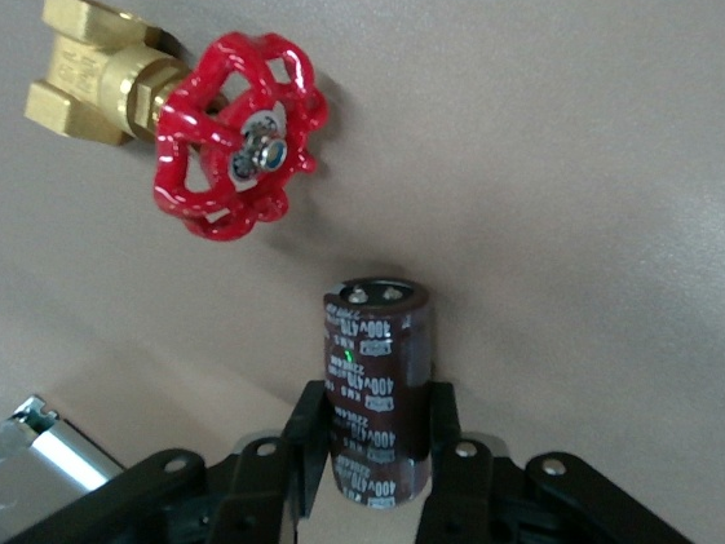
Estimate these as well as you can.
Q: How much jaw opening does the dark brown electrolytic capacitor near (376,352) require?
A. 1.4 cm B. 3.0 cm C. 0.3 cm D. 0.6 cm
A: B.
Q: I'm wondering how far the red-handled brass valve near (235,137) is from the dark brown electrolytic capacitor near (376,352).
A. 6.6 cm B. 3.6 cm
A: A.
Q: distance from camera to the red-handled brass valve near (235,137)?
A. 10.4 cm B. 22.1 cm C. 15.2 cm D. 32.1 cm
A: A.
